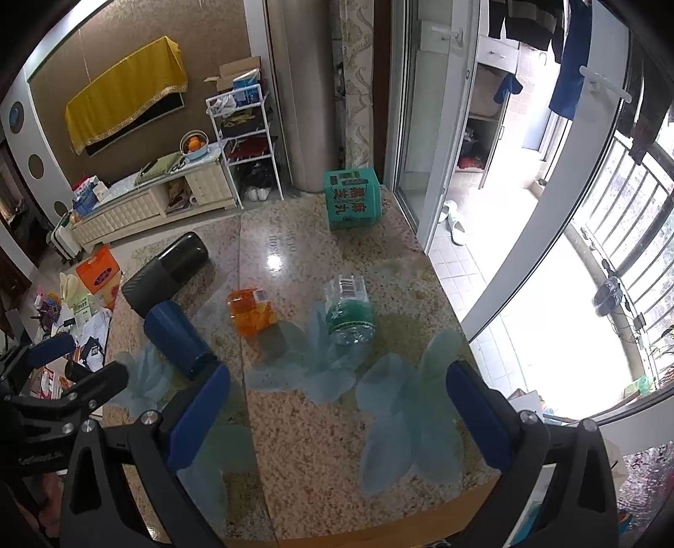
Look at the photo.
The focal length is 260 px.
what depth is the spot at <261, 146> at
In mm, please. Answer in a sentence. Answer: The depth of the spot at <261, 146> is 1459 millimetres.
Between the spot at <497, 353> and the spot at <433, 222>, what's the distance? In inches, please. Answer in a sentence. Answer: The real-world distance between the spot at <497, 353> and the spot at <433, 222> is approximately 27.9 inches.
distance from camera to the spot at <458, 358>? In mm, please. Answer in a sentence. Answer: From the viewpoint of this photo, the spot at <458, 358> is 334 millimetres away.
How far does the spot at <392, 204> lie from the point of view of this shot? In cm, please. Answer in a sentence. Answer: Seen from the camera, the spot at <392, 204> lies at a depth of 51.1 centimetres.
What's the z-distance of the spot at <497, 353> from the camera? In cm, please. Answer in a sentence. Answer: The distance between the lens and the spot at <497, 353> is 107.0 centimetres.
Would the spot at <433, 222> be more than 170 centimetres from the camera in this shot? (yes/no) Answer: No.
